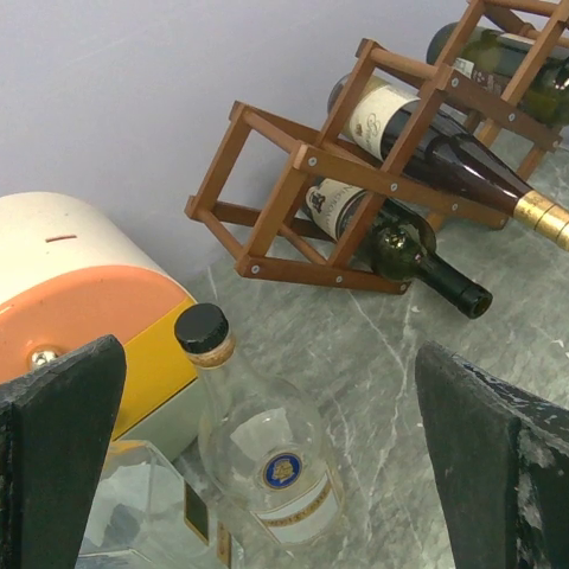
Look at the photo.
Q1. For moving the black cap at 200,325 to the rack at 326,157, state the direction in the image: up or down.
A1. Up

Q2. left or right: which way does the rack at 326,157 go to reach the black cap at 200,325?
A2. Left

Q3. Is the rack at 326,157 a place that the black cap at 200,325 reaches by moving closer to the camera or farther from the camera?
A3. Farther

